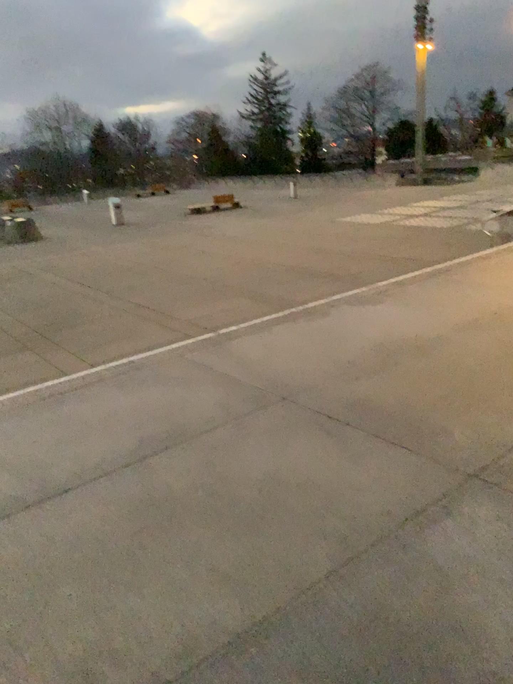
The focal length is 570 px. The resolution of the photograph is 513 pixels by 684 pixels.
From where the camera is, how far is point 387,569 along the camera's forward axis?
221 cm

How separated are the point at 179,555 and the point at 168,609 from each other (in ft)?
0.97

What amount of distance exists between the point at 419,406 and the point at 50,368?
310 cm

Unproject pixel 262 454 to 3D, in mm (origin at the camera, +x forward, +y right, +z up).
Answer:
(3166, 36, -667)

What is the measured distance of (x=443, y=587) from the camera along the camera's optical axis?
209 cm

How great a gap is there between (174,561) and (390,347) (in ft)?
9.28

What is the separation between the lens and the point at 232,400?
390 centimetres

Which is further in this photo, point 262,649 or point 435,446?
point 435,446

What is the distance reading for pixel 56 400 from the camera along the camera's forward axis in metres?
4.19

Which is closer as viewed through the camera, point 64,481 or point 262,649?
point 262,649

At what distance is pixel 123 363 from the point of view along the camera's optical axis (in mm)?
4875

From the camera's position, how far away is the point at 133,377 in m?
4.53

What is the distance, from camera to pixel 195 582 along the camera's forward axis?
2.24 metres

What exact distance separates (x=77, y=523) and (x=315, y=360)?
7.79 feet

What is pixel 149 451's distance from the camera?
10.9ft

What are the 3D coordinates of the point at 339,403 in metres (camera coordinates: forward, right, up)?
(3.73, 0.55, -0.45)

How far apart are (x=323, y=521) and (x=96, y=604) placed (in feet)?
3.29

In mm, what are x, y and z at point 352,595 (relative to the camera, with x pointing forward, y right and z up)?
(2098, 360, -965)

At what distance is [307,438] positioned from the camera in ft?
10.8

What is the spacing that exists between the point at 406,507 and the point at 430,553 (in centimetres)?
32
